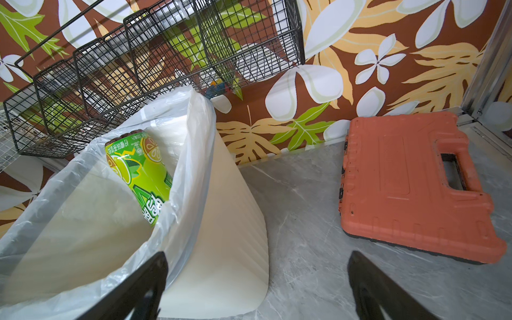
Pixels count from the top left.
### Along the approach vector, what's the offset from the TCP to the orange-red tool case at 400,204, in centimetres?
17 cm

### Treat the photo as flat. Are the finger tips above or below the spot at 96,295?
Above

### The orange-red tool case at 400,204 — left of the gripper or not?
Nope

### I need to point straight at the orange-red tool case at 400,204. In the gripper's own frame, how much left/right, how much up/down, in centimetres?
Right 24 cm, then down 10 cm

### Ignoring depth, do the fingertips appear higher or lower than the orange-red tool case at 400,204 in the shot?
Lower

